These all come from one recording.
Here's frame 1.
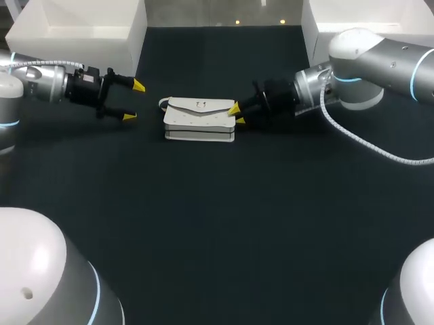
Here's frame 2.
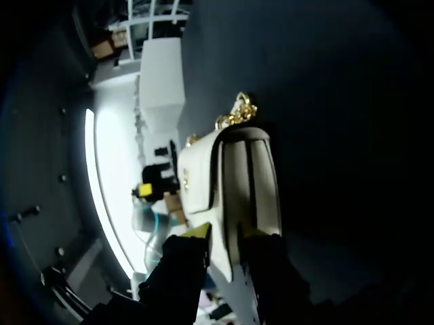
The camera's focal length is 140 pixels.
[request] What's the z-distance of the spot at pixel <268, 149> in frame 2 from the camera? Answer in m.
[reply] 0.11 m
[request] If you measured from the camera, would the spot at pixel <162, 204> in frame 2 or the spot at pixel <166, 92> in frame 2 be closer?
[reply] the spot at pixel <166, 92> in frame 2
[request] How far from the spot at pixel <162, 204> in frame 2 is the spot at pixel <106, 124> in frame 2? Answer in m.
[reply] 1.94 m
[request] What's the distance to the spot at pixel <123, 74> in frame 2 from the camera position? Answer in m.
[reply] 2.05 m
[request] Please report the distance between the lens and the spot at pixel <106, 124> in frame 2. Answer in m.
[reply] 2.02 m
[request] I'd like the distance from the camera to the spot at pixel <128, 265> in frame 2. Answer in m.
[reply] 2.09 m
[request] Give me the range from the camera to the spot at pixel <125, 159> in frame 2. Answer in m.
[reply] 2.16 m
